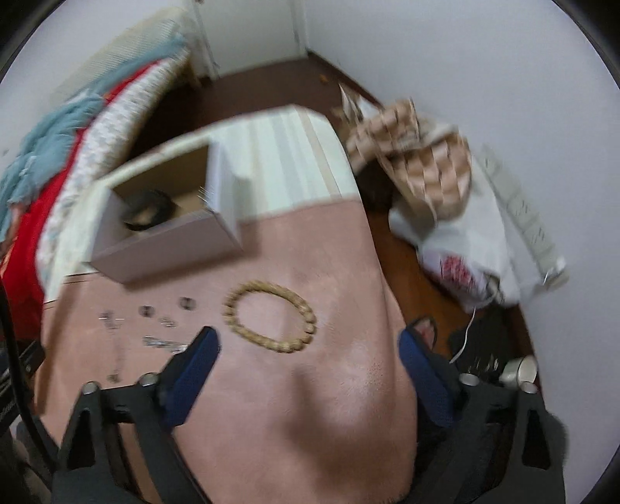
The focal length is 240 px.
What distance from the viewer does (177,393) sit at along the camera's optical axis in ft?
0.207

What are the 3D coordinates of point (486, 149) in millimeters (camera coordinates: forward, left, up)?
(490, -515, 331)

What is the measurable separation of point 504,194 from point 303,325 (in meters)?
0.668

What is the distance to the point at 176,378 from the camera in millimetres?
66

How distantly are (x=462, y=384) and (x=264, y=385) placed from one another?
0.165 meters

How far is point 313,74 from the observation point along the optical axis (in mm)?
1364

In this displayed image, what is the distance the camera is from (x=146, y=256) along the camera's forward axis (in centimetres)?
20.6

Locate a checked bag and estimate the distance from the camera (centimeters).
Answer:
[411, 144], 56.4 centimeters

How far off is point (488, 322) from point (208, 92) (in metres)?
2.226

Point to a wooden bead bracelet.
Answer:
(271, 318)

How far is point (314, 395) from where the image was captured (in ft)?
0.582

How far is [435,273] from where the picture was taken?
1.844ft

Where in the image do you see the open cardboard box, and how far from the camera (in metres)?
(167, 248), 0.205 metres

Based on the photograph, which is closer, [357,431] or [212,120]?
[357,431]

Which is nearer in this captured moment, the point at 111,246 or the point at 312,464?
the point at 312,464

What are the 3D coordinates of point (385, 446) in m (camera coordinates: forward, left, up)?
(0.151, -0.066, -0.155)

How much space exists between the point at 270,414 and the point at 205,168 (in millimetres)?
281

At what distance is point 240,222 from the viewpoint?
0.258 m

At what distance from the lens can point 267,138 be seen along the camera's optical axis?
317 mm

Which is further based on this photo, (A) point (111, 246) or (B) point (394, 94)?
(B) point (394, 94)
